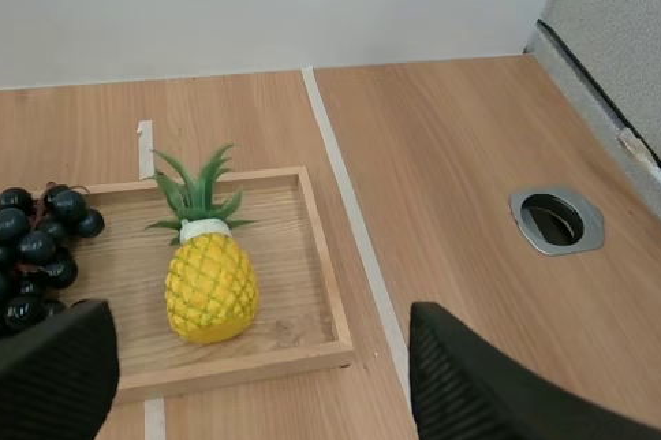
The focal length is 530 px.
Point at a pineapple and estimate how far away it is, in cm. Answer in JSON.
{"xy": [212, 294], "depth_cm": 31.5}
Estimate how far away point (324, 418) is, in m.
0.34
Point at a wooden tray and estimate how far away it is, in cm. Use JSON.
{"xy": [299, 335], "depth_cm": 36.2}
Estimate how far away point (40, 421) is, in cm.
8.5
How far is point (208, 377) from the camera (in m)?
0.33
